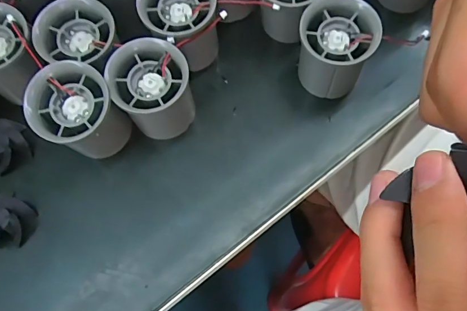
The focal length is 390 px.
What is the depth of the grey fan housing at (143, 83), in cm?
28.9
